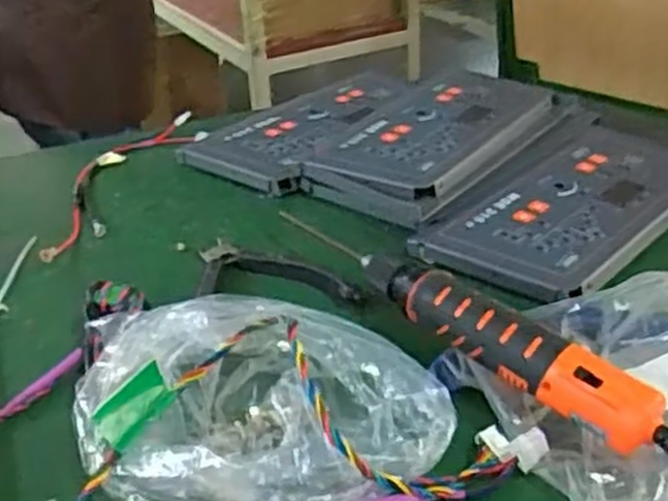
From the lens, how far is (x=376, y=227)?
2.344 feet

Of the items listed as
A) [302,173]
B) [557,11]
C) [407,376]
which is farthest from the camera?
[557,11]

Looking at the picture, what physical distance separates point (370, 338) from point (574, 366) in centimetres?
12.1

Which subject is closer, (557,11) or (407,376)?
(407,376)

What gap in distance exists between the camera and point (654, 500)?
1.413ft

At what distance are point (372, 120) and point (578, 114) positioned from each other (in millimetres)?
217

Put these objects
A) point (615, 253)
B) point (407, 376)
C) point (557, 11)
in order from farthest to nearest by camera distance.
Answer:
point (557, 11) → point (615, 253) → point (407, 376)

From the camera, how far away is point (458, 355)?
531mm

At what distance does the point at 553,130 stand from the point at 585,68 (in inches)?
34.16

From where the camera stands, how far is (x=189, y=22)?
7.723 feet

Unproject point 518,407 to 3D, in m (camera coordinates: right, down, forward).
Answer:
(0.116, 0.098, 0.515)

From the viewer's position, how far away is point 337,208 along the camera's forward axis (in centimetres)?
74.8

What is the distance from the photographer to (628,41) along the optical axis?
4.993 ft

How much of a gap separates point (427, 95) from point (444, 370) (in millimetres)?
418

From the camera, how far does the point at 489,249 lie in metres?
0.646

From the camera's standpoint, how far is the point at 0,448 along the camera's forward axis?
523 millimetres

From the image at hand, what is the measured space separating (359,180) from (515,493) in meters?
0.347

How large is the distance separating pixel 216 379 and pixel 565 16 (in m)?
1.283

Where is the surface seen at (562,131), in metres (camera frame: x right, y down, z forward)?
(0.230, -0.119, 0.821)

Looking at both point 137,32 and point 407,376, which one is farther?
point 137,32

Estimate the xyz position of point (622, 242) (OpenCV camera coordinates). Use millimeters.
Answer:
(228, -6, 647)

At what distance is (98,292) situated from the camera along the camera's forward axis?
59.2 cm

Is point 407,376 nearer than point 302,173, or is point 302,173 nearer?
point 407,376
